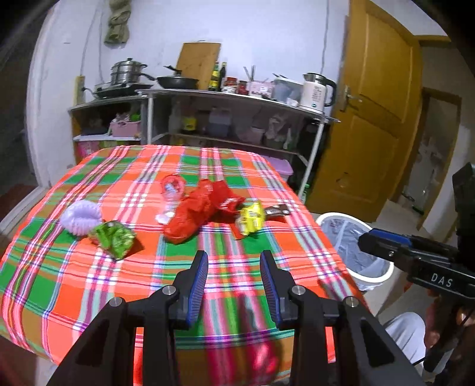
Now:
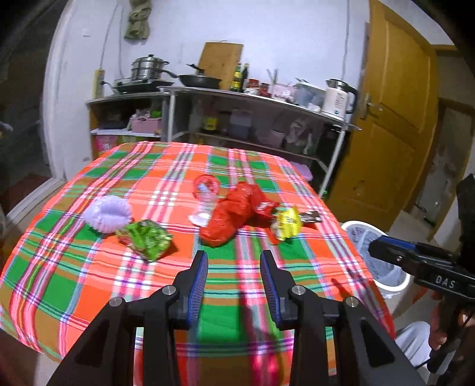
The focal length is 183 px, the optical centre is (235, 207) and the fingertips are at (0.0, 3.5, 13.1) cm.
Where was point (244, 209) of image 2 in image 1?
[203, 206]
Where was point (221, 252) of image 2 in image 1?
[183, 248]
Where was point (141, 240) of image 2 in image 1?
[107, 239]
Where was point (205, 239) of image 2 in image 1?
[168, 237]
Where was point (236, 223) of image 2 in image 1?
[198, 220]
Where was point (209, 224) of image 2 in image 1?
[171, 222]
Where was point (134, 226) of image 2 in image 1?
[100, 227]
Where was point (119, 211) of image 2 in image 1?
[90, 214]
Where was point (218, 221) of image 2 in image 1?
[179, 218]
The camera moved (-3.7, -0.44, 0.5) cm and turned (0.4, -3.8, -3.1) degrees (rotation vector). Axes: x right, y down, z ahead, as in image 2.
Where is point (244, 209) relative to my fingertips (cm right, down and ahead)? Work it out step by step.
In image 1: (203, 206)
Lens distortion: small
With the camera's turn undone = (203, 206) rotated by (-0.4, 3.8, 3.1) degrees = (215, 206)
Shift in x = 215 - 244 = -29 px
Pixels from centre = 215 - 235 = -20 px
Depth = (focal length * move right - pixels from centre * move ahead) / shift = (183 * (-3.7) - (-20) * 0.5) / (-29) = (-677.1 - (-10)) / (-29) = -667.1 / (-29) = 23.0 cm
Right of the camera = (x - centre x) * depth / focal length = (244 - 235) * 23.0 / 183 = 1.1 cm
Down from the camera = (y - centre y) * depth / focal length = (209 - 207) * 23.0 / 183 = 0.3 cm
Offset = (right, down, depth) - fingertips = (1.1, 0.3, 23.0) - (0.0, 3.5, 13.1) = (1.1, -3.2, 9.9) cm
Between the fingers? no
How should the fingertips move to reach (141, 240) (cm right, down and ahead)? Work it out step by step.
In image 1: (107, 239)
Lens distortion: too large to triangulate
Depth by eye: about 17.1 cm
Right of the camera: about -9.8 cm
Down from the camera: about 3.4 cm
Offset = (right, down, depth) - fingertips = (-9.8, 3.4, 17.1) - (0.0, 3.5, 13.1) = (-9.8, -0.1, 4.0) cm
Between the fingers? no
